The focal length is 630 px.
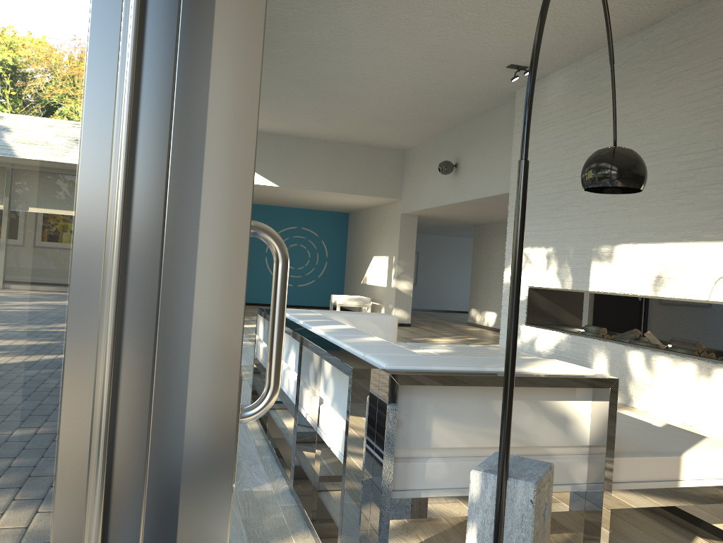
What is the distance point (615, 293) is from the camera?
206 inches

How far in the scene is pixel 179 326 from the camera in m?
0.66

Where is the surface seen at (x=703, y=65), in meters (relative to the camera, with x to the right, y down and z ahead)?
(2.45, -1.42, 4.48)

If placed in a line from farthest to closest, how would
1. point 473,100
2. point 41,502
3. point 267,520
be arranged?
1. point 473,100
2. point 267,520
3. point 41,502

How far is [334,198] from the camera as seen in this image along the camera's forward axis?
37.4 feet

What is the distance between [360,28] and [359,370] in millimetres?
4397

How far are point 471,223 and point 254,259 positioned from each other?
15.7ft

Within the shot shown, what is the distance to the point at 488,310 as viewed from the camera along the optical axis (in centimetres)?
1159

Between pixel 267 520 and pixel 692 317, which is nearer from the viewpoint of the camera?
pixel 267 520

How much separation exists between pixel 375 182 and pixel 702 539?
28.8ft

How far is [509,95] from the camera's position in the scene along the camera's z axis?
284 inches

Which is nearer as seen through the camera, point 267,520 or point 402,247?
point 267,520

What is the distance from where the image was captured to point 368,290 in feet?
40.6

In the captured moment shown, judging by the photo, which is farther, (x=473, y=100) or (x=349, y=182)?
(x=349, y=182)

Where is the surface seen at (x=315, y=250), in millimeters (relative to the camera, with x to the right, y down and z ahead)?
(-1031, -285, 13951)

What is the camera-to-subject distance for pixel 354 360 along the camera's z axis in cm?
198

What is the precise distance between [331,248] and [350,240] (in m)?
0.49

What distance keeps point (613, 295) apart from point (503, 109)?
129 inches

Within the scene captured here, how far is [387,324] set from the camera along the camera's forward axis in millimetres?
3955

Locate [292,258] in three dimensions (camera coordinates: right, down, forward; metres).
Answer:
(-1.52, -0.11, 13.81)

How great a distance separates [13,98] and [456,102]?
306 inches

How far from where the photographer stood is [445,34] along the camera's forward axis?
217 inches

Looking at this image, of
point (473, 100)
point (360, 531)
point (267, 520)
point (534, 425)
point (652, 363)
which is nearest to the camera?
point (360, 531)
